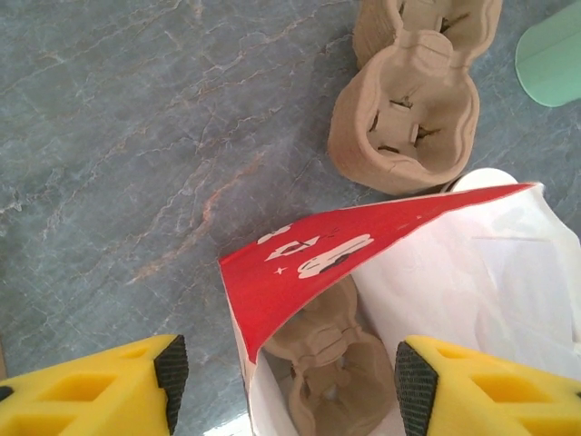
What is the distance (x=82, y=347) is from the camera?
0.32 m

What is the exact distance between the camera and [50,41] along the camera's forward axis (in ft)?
1.05

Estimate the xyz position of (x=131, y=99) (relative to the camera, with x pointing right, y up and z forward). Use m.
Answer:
(-0.146, 0.113, 0.335)

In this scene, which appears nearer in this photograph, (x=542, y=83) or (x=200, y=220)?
(x=200, y=220)

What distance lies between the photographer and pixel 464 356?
77 millimetres

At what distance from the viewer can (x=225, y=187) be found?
0.35 m

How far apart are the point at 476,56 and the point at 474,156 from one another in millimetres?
154

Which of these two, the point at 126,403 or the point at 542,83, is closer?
the point at 126,403

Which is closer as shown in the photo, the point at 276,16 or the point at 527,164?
the point at 276,16

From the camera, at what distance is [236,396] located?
351mm

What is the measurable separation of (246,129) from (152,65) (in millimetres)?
106

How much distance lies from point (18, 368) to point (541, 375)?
38.3cm

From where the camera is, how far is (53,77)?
0.32 metres

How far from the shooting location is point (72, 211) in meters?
0.32

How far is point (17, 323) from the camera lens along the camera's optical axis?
30.8cm

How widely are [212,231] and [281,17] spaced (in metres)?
0.23

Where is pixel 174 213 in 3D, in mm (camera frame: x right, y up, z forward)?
(-107, 6, 342)
